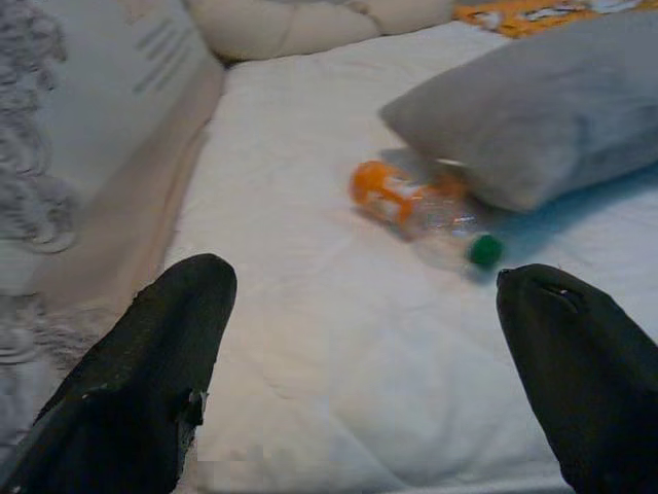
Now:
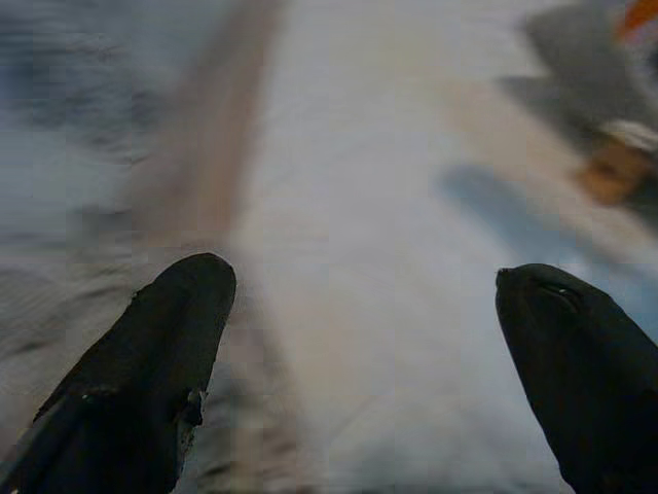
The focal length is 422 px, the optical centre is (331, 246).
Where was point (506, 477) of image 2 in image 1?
[389, 473]
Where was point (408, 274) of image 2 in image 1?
[303, 311]
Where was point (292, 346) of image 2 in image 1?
hidden
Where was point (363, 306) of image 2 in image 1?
[264, 340]
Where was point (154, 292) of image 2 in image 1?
on the gripper
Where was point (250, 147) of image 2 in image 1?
[186, 230]
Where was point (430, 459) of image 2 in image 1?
[320, 464]
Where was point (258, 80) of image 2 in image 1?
[199, 179]
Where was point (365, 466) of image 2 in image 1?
[262, 476]
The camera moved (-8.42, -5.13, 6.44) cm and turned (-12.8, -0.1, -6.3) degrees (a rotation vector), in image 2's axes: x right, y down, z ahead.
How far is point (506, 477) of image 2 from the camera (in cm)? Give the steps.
Match in image 1: (389, 473)
Lens distortion: small
With the camera's turn undone = (389, 473) rotated by (12.8, 0.1, 6.3) degrees = (366, 367)
Shift in x = 366 − 506 = -140 px
Pixels from centre = 366 − 331 = 35 px
Depth = (focal length × move right − pixels from centre × move ahead) / shift = (422 × (-8.42) − 35 × 6.44) / (-140) = (-3553.24 − 225.4) / (-140) = -3778.64 / (-140) = 27.0 cm
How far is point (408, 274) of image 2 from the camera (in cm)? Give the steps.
Match in image 1: (303, 311)
Lens distortion: small
With the camera's turn undone = (303, 311) rotated by (12.8, 0.1, 6.3) degrees = (302, 213)
Shift in x = 302 − 408 = -106 px
Pixels from centre = 302 − 331 = -29 px
Depth = (focal length × move right − pixels from centre × move ahead) / shift = (422 × (-8.42) − (-29) × 6.44) / (-106) = (-3553.24 − (-186.76)) / (-106) = -3366.48 / (-106) = 31.8 cm
